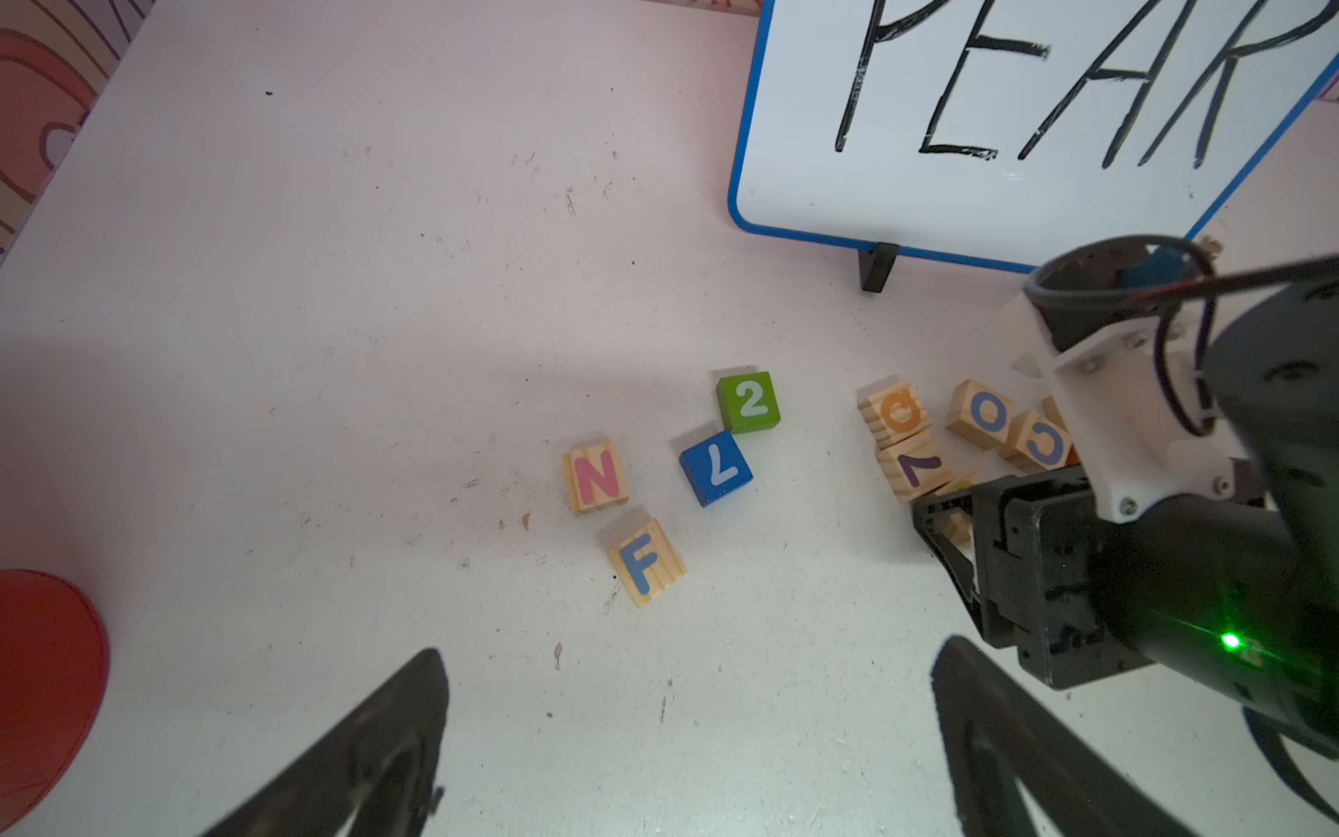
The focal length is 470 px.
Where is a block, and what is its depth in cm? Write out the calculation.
Location: (713, 463)
Edges: (689, 481), (741, 455)
Span in the image = √((741 - 689)² + (481 - 455)²) = 58 px
Physical span ≈ 3.2 cm
Distance = focal length × physical span / span in the image = 470 × 3.2 / 58 = 25.9 cm
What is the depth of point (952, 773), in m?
0.086
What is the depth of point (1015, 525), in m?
0.182
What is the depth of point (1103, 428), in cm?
17.2
